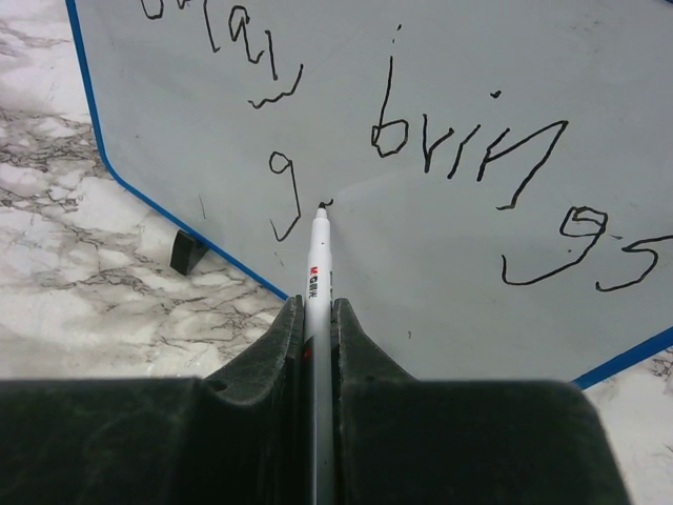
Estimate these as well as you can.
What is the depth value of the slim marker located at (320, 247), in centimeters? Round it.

16 centimeters

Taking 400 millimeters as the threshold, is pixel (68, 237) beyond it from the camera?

no

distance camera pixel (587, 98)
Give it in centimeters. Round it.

11 centimeters

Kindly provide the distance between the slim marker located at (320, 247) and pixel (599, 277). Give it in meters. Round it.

0.10 meters

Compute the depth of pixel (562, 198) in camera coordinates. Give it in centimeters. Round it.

13 centimeters

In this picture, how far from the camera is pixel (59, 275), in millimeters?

266 millimeters

